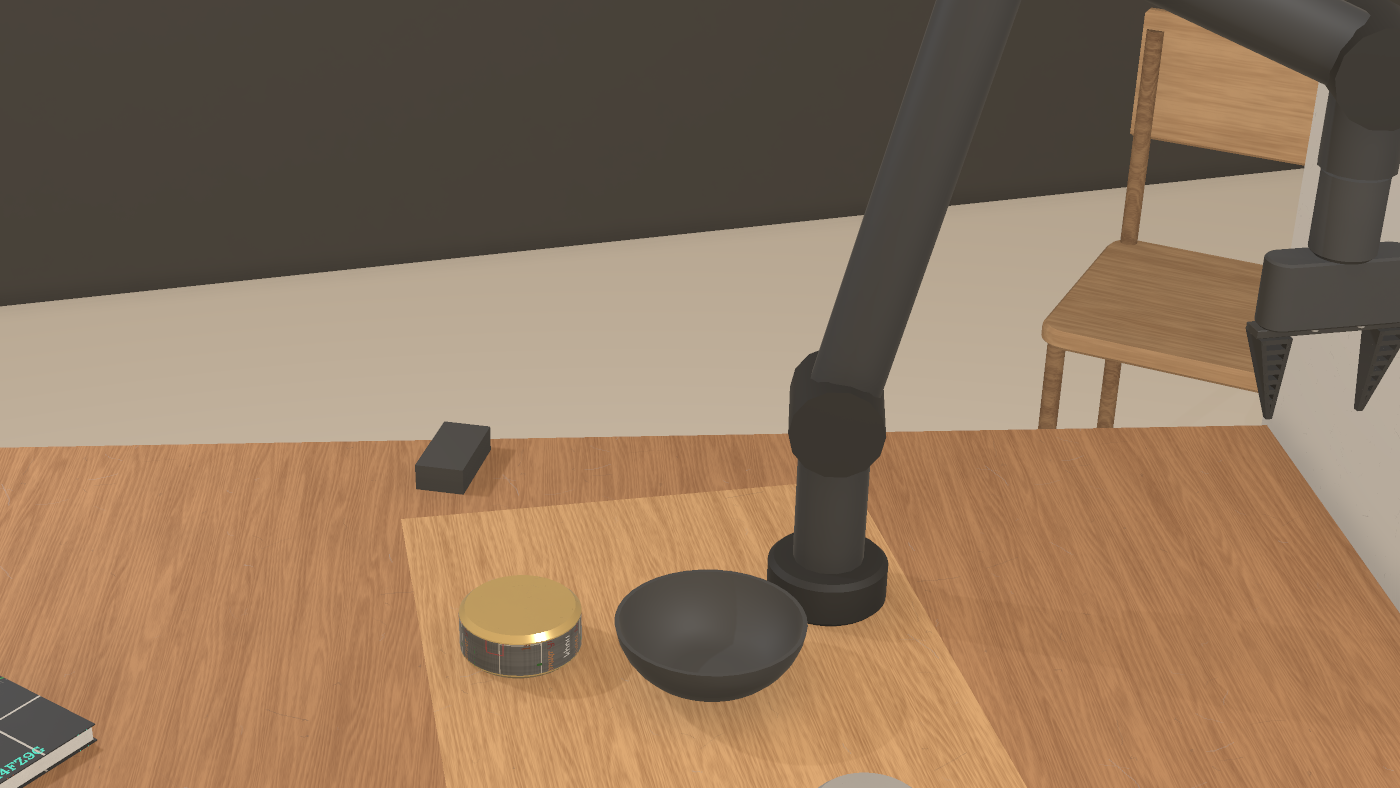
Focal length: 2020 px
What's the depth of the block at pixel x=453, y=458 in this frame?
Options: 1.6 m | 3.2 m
1.6 m
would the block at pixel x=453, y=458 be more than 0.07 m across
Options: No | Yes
No
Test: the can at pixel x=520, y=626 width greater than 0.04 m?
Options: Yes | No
Yes
